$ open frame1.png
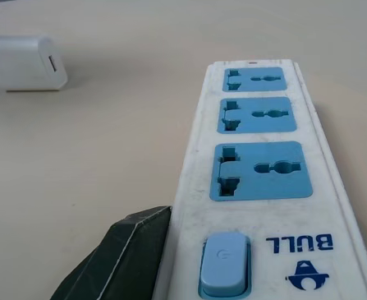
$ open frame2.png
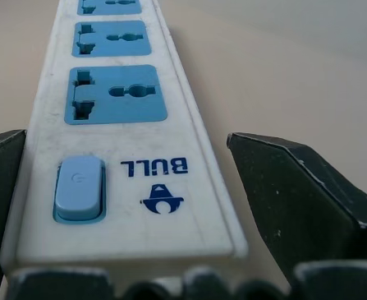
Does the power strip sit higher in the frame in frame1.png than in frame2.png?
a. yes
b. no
b. no
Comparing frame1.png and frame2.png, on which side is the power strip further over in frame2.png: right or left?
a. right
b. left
b. left
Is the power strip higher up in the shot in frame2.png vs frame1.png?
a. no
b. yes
b. yes
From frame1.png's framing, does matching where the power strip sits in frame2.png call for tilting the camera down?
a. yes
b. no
a. yes
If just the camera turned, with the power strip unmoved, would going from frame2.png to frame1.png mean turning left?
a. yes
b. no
a. yes
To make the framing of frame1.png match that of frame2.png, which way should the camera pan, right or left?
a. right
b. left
a. right
